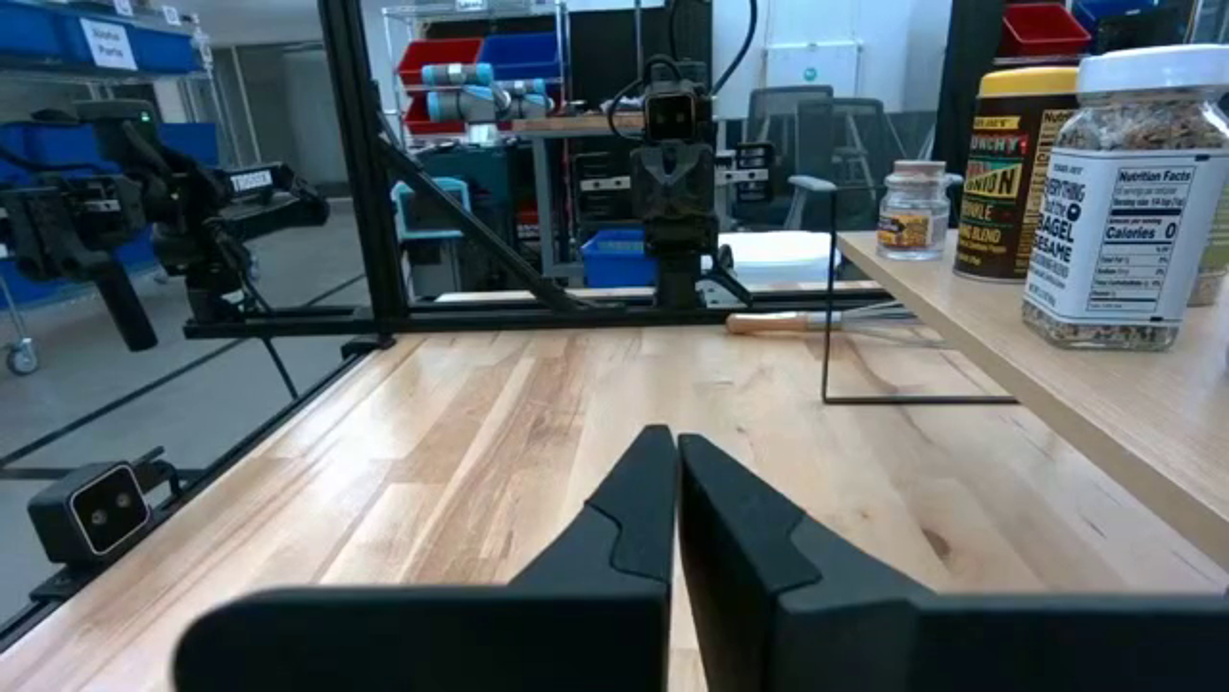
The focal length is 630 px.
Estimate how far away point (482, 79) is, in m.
2.563
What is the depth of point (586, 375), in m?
0.630
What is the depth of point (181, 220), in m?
0.734
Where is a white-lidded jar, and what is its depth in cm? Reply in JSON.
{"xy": [1137, 172], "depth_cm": 21.8}
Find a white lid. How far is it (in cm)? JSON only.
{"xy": [1172, 66], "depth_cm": 20.6}
